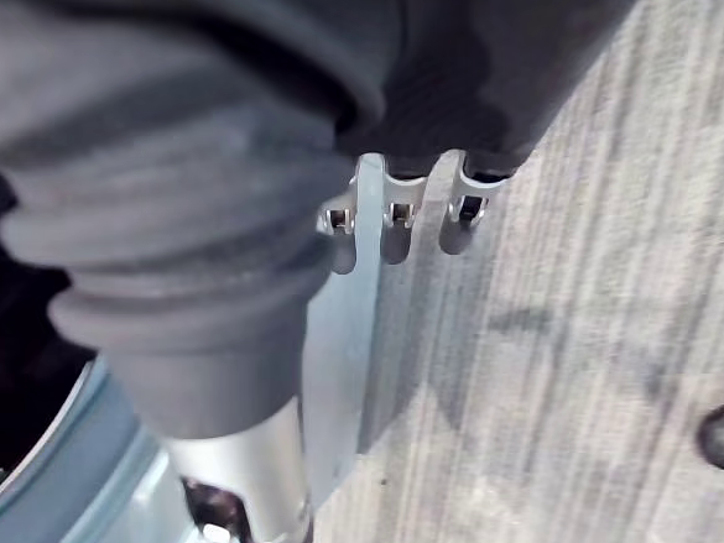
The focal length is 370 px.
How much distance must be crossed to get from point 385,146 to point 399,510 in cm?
49.9

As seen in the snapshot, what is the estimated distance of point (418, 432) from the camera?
43.9cm

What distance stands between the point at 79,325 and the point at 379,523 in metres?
0.535

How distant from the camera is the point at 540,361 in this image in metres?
0.381

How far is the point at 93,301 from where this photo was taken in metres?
0.045

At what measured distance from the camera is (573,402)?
37.2 centimetres

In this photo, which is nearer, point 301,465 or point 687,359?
point 301,465

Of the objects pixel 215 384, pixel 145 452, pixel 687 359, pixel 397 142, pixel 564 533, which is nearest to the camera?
pixel 215 384

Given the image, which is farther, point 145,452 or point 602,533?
point 602,533

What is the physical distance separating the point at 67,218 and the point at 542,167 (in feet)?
1.300

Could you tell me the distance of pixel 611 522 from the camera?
1.203 feet

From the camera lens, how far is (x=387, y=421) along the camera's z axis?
17.84 inches

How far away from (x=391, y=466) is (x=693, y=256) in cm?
38.2

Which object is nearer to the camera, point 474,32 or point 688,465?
point 474,32

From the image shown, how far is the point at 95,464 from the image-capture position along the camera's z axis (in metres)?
0.176

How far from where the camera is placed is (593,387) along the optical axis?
36.4 centimetres

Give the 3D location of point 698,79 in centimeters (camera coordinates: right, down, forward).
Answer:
(28.0, -15.9, 31.6)

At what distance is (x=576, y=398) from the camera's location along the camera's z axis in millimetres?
371

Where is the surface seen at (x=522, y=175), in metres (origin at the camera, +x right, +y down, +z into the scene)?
(0.158, -0.094, 0.373)

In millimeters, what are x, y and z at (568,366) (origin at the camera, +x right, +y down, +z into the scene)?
(206, 96, 371)

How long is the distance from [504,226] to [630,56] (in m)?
0.175

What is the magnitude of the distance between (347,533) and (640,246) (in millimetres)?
489

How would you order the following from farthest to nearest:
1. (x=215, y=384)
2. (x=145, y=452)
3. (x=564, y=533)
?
(x=564, y=533)
(x=145, y=452)
(x=215, y=384)
